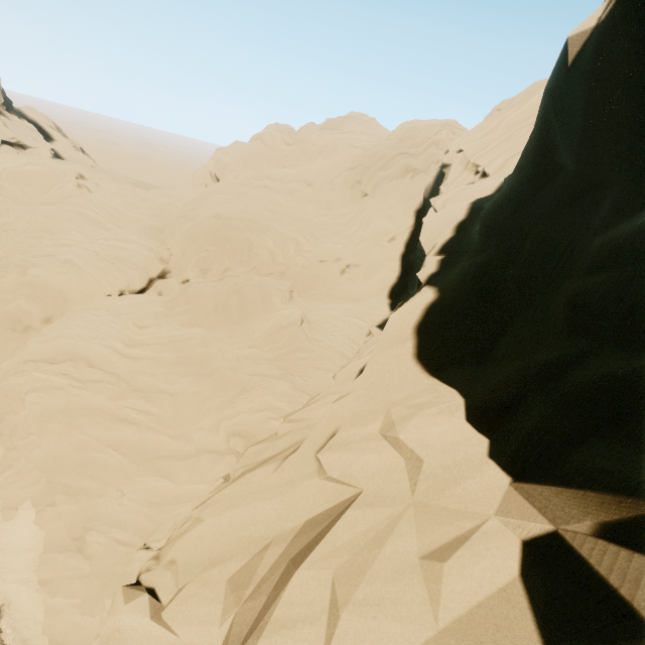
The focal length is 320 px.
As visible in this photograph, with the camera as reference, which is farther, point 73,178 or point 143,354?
point 73,178

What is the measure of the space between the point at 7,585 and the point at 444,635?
24736mm

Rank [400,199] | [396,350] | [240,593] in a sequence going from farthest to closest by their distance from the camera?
[400,199], [396,350], [240,593]

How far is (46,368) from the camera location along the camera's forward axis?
60.7ft

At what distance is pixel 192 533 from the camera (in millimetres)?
5930

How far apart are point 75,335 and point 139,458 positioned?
335 inches

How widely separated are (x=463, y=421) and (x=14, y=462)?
27.5m

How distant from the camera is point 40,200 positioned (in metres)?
31.1

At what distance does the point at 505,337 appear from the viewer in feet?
16.0

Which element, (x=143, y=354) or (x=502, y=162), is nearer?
(x=502, y=162)

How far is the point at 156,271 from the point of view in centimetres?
2612

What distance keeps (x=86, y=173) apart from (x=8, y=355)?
60940 millimetres

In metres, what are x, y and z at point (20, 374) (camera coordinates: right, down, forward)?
(-17.37, 2.99, 18.56)

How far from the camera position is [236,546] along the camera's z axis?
5281 mm

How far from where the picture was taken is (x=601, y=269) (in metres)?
3.32

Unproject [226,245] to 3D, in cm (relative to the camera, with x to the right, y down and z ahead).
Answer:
(-796, -638, 2669)

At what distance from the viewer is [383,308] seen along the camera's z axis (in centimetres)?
2552

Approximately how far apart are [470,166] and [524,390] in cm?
1563

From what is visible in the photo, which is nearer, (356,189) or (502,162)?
(502,162)

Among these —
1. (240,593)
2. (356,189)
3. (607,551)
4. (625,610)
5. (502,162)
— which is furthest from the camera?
(356,189)

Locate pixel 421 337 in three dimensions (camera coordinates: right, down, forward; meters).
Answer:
(1.80, 0.27, 5.86)

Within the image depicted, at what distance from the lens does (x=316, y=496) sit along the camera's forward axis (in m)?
5.17

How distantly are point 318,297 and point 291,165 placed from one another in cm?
1456
